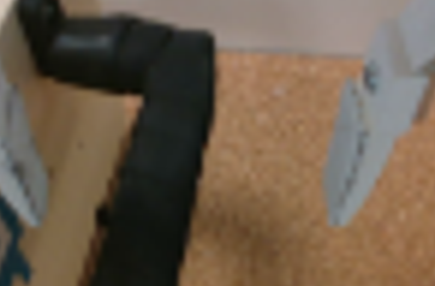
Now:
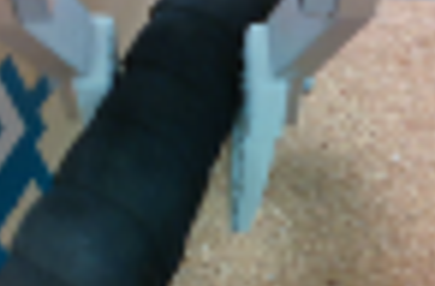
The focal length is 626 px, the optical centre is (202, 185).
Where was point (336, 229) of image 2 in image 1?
out of view
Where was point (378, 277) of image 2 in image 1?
hidden
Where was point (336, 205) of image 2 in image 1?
out of view
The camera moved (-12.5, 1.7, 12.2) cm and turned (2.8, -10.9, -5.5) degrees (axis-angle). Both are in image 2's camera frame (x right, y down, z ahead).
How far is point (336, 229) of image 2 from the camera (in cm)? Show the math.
In image 1: out of view, so can't triangulate
Depth ≈ 28.4 cm
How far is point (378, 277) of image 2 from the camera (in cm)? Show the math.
In image 1: hidden, so can't triangulate
Depth ≈ 26.8 cm
